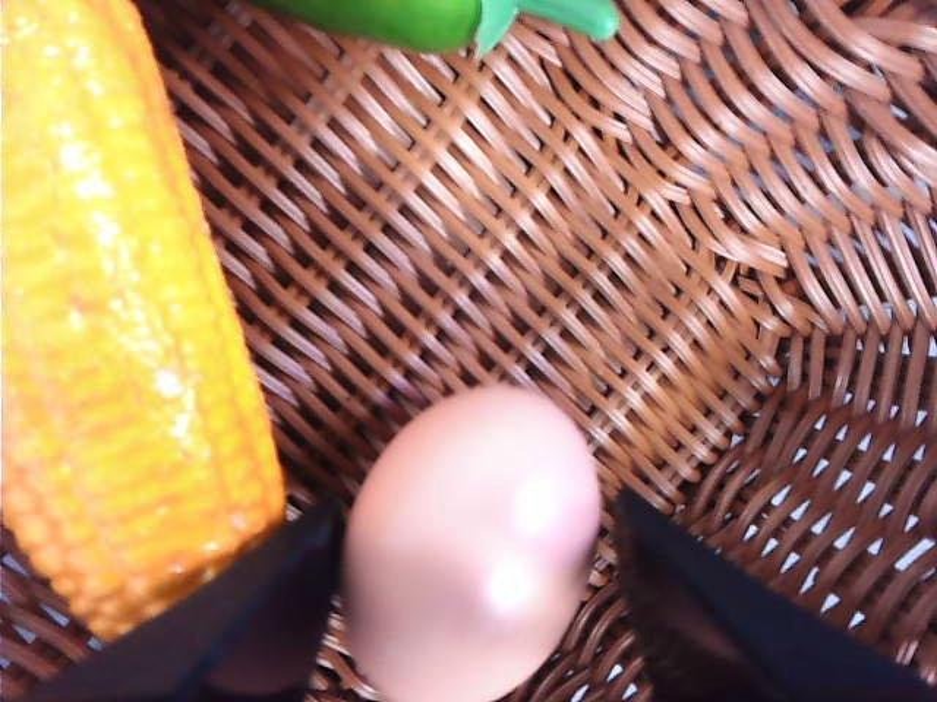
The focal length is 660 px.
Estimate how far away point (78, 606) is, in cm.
9.9
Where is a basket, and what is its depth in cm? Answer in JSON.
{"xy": [665, 225], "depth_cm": 14.8}
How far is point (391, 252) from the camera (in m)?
0.141
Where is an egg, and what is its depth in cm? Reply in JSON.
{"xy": [473, 519], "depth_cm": 10.6}
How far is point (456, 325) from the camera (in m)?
0.144
